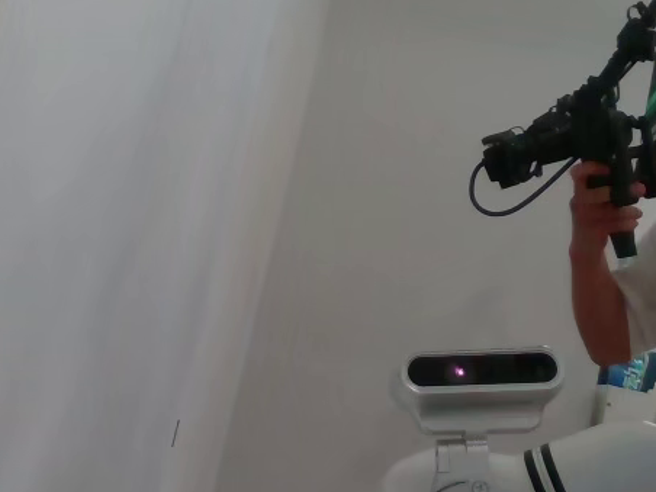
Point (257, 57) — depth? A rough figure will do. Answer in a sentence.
Seen from the camera, point (257, 57) lies at a depth of 51 in.
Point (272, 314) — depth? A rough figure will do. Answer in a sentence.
Seen from the camera, point (272, 314) lies at a depth of 63 in.
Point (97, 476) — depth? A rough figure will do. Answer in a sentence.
Seen from the camera, point (97, 476) lies at a depth of 43 in.
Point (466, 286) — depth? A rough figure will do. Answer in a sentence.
Seen from the camera, point (466, 286) lies at a depth of 63 in.
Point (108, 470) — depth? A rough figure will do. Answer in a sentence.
Seen from the camera, point (108, 470) lies at a depth of 44 in.
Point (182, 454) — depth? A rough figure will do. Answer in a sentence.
Seen from the camera, point (182, 454) lies at a depth of 55 in.
